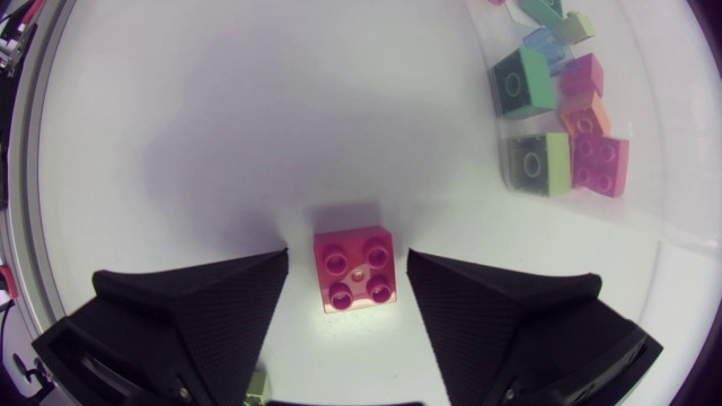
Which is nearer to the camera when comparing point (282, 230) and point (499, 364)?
point (499, 364)

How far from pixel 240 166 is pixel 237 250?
4.0 centimetres

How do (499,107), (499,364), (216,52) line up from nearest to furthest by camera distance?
(499,364)
(216,52)
(499,107)

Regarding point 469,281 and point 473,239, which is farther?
point 473,239

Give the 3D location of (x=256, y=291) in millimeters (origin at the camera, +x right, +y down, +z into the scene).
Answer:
(-33, 35, 80)

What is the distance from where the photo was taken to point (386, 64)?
115 millimetres

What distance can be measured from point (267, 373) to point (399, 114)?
0.520 ft

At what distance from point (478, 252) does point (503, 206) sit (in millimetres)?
30

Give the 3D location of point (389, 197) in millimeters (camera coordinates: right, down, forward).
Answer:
(18, 4, 119)

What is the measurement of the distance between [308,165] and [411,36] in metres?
0.087

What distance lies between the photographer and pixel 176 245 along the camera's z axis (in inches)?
4.14

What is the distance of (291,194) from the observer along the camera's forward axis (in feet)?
0.369

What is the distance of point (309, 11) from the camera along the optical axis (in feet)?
0.357

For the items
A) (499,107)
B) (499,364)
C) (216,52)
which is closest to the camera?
(499,364)

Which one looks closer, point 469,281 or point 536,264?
point 469,281

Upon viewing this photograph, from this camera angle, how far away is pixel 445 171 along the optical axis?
0.400ft

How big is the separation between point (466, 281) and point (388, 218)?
0.059 m

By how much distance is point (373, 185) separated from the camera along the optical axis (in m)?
0.117

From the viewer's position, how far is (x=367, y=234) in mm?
104

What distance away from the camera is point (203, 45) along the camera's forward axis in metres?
0.102

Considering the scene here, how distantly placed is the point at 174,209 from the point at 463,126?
152mm

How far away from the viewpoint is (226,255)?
10.9cm

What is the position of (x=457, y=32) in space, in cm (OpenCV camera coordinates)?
(6.2, -9.3, 12.0)
